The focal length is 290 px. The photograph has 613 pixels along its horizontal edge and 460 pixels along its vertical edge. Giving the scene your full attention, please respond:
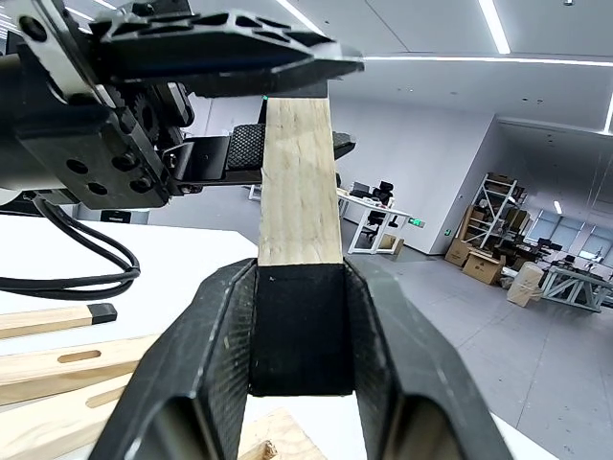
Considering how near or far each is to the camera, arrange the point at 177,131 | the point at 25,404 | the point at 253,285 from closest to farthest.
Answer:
the point at 253,285 → the point at 177,131 → the point at 25,404

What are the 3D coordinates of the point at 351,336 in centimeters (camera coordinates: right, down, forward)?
(1.3, 2.4, 7.9)

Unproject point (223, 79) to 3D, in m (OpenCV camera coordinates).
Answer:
(-0.027, -0.057, 0.099)

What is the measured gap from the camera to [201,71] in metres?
0.10

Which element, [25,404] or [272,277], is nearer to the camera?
[272,277]

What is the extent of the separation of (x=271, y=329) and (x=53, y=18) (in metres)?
0.10

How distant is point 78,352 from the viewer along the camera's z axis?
24.9 centimetres

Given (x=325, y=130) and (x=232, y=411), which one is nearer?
(x=232, y=411)

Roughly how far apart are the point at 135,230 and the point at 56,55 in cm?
57.4

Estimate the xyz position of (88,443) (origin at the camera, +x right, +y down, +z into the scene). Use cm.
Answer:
(-15.2, 13.8, 20.5)

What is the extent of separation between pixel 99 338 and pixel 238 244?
40.9cm

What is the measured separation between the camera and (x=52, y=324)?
286mm

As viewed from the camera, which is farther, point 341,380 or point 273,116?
point 273,116

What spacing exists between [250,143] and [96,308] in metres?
0.30

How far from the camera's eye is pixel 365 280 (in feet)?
0.23

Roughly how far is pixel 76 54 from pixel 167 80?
25 mm

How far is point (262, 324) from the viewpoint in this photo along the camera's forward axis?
81 millimetres

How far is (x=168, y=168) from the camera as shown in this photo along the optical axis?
13.4 cm

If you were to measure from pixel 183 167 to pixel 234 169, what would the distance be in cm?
2.5

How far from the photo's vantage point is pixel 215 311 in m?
0.06

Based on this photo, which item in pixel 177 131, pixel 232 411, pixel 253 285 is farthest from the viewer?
pixel 177 131

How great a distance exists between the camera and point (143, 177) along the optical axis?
11.2cm

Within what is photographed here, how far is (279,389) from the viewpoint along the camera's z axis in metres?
0.07
